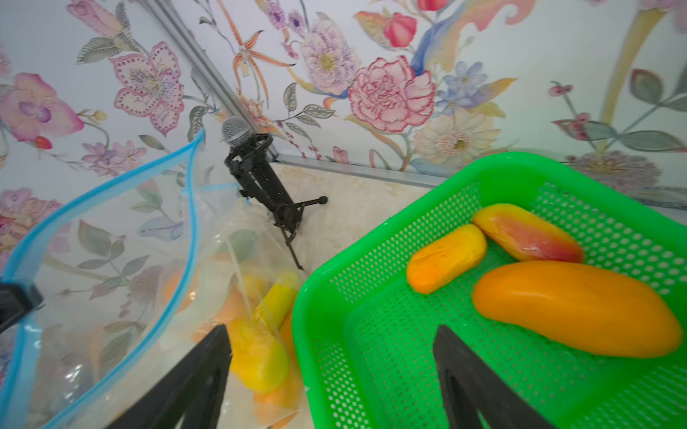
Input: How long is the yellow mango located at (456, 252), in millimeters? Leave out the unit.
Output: 115
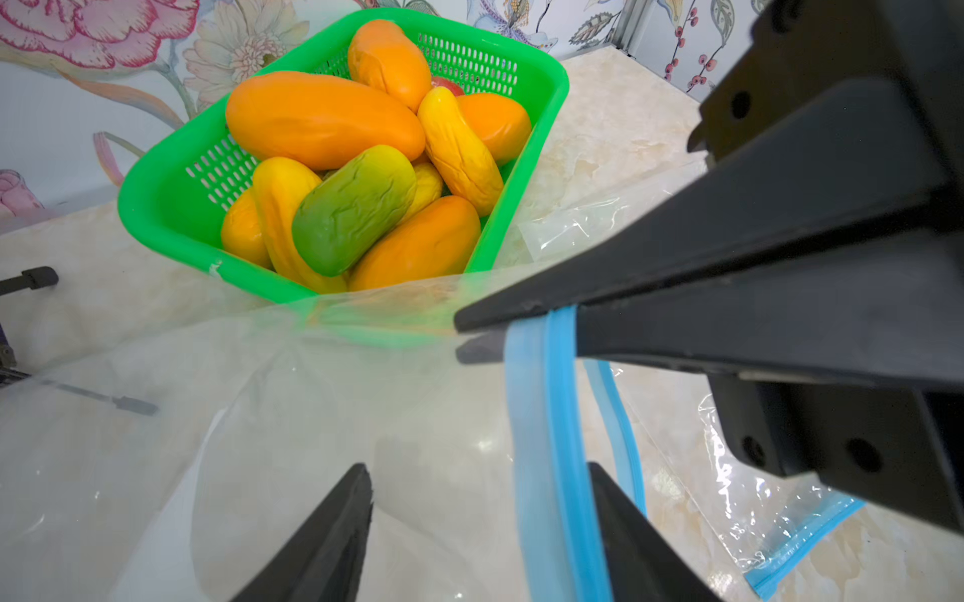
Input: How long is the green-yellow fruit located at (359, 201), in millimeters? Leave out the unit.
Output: 108
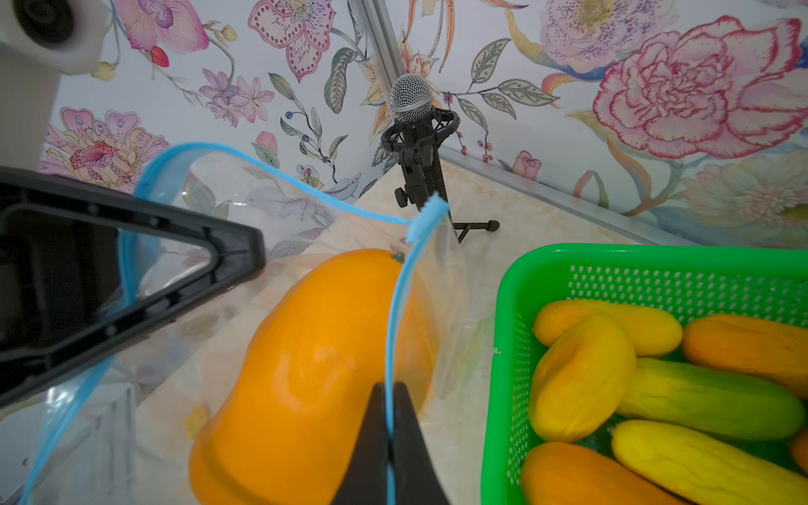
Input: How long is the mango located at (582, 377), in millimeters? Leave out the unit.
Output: 107
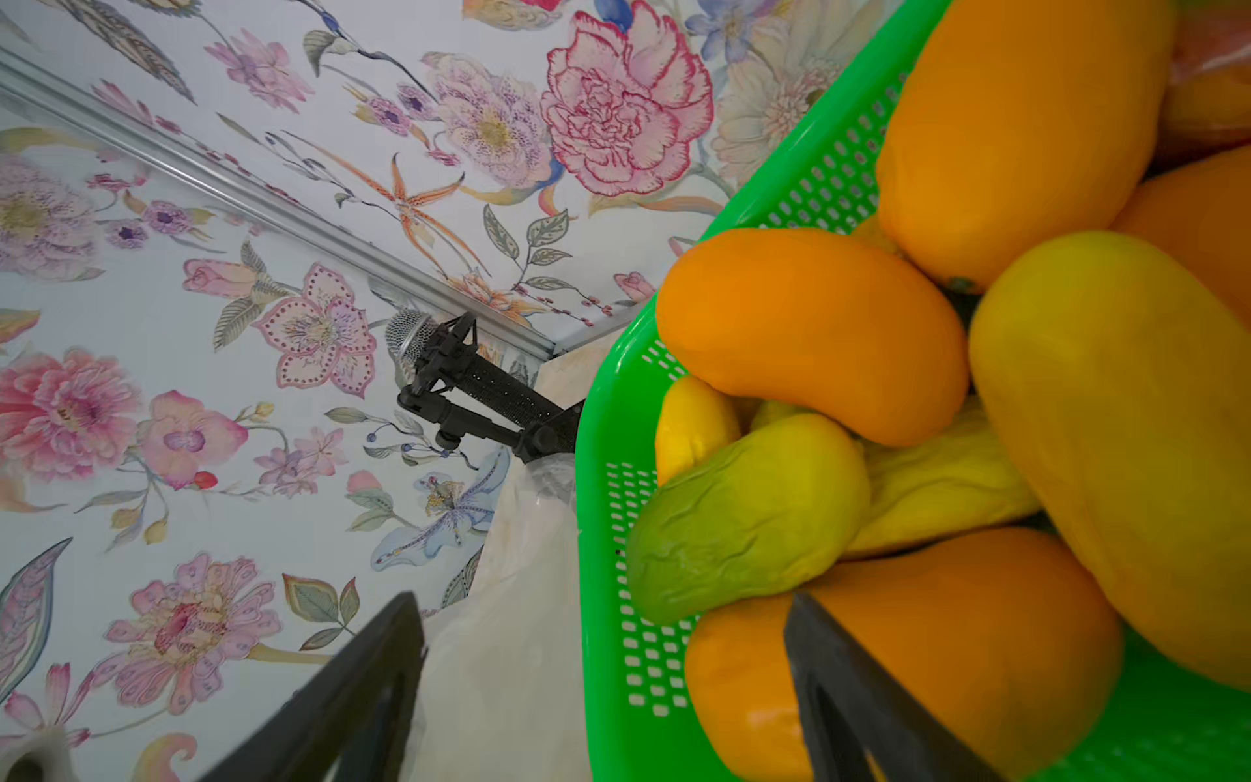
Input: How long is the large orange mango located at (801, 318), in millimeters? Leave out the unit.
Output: 130
